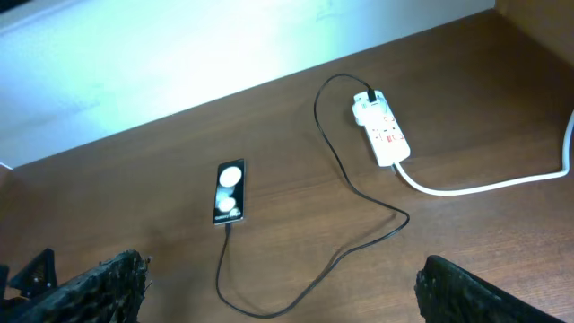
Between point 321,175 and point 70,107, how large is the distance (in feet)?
2.591

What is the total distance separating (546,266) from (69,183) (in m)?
1.129

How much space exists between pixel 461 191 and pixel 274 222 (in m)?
0.349

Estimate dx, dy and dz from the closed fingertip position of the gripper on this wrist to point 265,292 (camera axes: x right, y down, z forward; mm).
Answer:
(-32, 197, 415)

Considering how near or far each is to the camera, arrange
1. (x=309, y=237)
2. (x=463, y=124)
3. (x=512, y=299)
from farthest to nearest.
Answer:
(x=463, y=124) > (x=309, y=237) > (x=512, y=299)

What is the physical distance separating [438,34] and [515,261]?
2.036ft

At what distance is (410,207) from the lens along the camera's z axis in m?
0.524

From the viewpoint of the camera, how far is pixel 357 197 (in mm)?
567

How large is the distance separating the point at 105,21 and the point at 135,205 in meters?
0.458

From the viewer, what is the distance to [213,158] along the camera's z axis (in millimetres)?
756

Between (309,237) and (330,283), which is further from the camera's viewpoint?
(309,237)

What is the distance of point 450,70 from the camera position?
0.699 metres

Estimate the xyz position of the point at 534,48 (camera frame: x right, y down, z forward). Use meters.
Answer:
(0.574, -0.256, 0.661)

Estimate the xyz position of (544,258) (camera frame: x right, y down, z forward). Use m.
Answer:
(0.380, 0.143, 0.421)

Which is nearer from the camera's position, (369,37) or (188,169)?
(188,169)

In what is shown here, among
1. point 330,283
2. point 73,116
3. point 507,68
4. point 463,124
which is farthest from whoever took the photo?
point 73,116

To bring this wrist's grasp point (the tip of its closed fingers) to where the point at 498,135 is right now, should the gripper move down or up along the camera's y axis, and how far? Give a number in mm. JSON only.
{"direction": "up", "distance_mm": 83}

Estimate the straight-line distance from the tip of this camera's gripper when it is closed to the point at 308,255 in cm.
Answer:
45.7

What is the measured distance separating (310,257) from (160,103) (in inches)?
26.48

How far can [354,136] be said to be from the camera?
65.9cm

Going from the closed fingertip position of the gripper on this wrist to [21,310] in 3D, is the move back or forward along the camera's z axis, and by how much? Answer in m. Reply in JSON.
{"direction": "back", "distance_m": 0.036}

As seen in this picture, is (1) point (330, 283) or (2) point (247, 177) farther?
(2) point (247, 177)

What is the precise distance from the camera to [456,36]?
76.6 centimetres

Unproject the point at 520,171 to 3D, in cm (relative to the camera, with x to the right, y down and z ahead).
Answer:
(41.3, 1.9, 50.4)

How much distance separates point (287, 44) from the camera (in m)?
0.805

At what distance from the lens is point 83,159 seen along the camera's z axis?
93.2cm

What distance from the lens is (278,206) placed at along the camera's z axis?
1.992 ft
